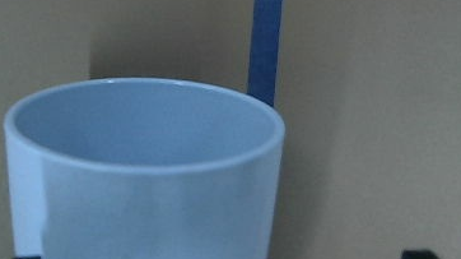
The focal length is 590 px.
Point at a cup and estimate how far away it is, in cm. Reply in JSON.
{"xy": [141, 176], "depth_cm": 13.4}
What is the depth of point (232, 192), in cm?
14.3
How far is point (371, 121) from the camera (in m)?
0.214
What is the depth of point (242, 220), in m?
0.148
